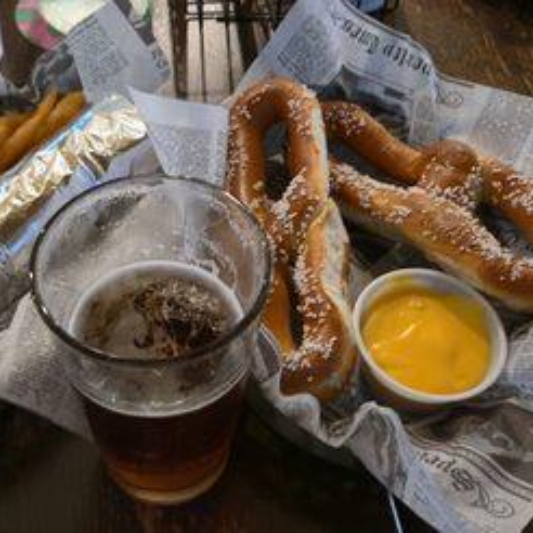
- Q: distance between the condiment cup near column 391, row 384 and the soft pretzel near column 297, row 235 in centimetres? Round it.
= 9
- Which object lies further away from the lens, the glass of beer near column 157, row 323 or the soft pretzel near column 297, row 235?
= soft pretzel
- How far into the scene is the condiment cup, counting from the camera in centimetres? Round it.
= 46
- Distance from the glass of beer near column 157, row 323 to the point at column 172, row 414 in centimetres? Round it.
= 4
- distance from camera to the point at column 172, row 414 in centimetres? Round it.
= 39
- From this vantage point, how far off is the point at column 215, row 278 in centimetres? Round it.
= 44
